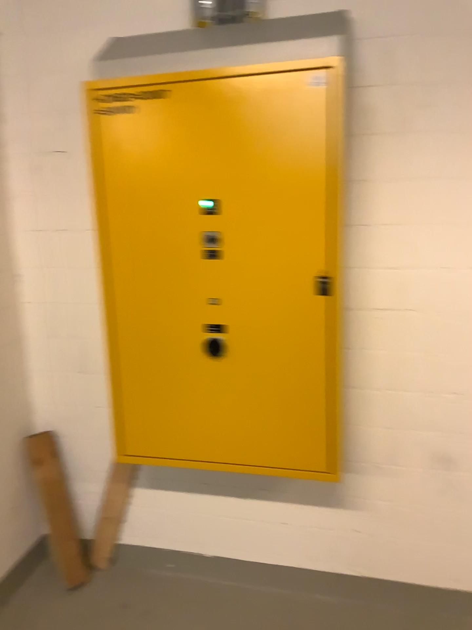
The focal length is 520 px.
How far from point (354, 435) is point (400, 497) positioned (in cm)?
30

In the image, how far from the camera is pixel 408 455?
1.98 meters

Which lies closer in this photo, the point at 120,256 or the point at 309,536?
the point at 120,256

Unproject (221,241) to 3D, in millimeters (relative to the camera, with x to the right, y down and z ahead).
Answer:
(-43, -209, 1641)

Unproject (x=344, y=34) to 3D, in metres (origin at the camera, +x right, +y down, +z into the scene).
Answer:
(0.36, -0.90, 1.73)

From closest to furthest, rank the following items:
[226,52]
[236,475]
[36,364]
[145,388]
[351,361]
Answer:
[226,52], [145,388], [351,361], [236,475], [36,364]

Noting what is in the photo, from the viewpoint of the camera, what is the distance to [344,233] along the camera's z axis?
6.13 feet

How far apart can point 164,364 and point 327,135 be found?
0.92 metres

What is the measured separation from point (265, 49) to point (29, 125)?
987 mm

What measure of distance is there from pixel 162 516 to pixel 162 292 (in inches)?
43.0

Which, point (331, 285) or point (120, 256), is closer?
point (120, 256)

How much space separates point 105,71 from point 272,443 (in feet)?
4.31

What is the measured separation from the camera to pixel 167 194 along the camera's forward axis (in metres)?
1.65

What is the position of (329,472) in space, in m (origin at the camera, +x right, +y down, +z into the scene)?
(0.36, 0.63, 2.00)

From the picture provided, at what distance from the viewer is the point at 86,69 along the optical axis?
1.82 meters

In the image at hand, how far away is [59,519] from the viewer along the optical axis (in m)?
2.23

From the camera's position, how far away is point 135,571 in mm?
2279

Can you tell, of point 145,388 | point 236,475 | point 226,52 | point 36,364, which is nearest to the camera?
point 226,52

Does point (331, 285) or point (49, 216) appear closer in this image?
point (331, 285)

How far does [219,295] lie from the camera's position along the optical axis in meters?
1.68

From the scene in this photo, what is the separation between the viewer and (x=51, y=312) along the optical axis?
2.17m

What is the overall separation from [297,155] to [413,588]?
173 cm

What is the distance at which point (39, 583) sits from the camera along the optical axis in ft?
7.38
